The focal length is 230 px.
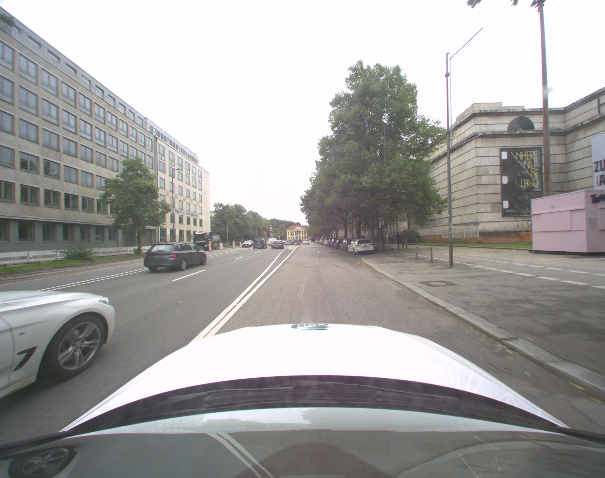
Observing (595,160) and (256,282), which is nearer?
(256,282)

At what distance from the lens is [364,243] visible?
20.5 meters

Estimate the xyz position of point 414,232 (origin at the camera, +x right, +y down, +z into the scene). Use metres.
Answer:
(16.70, -0.76, 34.93)

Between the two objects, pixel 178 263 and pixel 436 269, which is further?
pixel 178 263

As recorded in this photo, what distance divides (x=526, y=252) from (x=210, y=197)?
2569 inches

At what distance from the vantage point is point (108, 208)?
2981cm

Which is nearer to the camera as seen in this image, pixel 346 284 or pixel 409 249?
pixel 346 284

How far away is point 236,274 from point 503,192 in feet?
104

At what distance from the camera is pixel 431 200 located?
20.8 meters

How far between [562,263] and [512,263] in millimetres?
1457

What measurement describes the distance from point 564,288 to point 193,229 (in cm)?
5707

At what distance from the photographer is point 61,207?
79.2 feet

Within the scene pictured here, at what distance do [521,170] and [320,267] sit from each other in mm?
29712

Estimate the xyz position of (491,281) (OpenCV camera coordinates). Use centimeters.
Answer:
(540, 126, 661)

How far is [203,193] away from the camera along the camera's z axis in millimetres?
58184

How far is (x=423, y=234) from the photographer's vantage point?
125 ft

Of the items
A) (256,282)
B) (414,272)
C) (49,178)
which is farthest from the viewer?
(49,178)

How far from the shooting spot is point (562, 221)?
11.7m

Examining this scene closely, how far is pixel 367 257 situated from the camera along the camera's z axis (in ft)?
53.9

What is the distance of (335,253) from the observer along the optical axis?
76.2ft

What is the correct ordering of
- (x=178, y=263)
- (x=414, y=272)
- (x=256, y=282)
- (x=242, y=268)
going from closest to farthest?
(x=256, y=282) < (x=414, y=272) < (x=178, y=263) < (x=242, y=268)

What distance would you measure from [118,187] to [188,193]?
25836 millimetres

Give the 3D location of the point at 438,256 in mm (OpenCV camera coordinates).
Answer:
(8027, 1132, 13743)
